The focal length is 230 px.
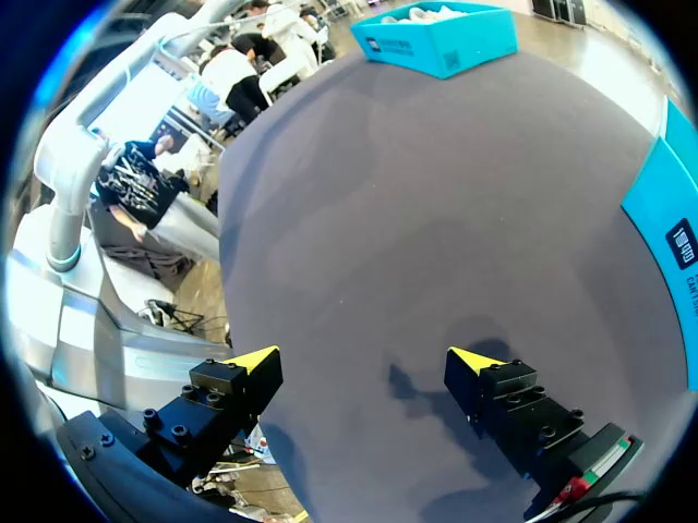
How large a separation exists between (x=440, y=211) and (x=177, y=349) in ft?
2.401

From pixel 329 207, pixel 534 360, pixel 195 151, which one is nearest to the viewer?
pixel 534 360

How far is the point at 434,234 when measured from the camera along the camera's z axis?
26.4 centimetres

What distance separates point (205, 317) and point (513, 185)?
93.45 inches

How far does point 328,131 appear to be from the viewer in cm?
42.9

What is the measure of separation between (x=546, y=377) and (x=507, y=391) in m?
0.180

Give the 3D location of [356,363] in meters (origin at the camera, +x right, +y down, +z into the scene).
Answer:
(-0.010, 0.114, 0.258)

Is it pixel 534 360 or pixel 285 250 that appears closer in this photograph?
pixel 534 360

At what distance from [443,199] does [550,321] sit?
0.642 feet

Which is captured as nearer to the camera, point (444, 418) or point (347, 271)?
point (444, 418)

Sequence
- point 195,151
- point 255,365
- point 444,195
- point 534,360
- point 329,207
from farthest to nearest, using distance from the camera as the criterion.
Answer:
point 195,151 → point 329,207 → point 444,195 → point 534,360 → point 255,365

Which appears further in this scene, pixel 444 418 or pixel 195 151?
pixel 195 151

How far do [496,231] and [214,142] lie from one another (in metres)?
2.299

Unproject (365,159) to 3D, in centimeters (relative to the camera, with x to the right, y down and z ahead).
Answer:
(0.3, -18.0, 35.1)

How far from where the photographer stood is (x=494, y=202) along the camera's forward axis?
24.1 centimetres

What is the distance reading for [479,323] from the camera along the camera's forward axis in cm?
21.3

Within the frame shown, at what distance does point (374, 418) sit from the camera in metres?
0.226

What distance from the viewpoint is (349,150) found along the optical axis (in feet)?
1.231

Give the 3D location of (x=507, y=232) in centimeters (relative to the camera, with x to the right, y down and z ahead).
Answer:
(16.4, -4.1, 22.4)

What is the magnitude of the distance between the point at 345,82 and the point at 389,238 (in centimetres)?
54.6

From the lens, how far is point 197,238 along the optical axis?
4.247 feet

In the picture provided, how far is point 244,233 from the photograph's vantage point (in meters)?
0.441

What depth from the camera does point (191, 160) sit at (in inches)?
119.30
